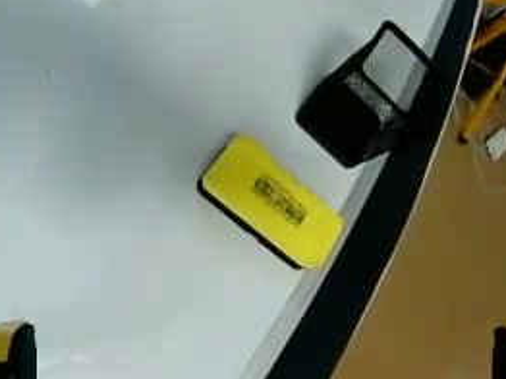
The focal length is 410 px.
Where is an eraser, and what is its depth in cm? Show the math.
Position in the image: (275, 202)
Endpoints: (216, 155), (331, 253)
Apparent size = sqrt((331 - 216)^2 + (253 - 155)^2) = 151 px
Real size: about 11.3 cm
Distance from the camera = focal length * real size / apparent size = 410 * 11.3 / 151 = 30.7 cm
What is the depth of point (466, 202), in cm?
158.7
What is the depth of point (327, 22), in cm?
41.8
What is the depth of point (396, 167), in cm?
39.5
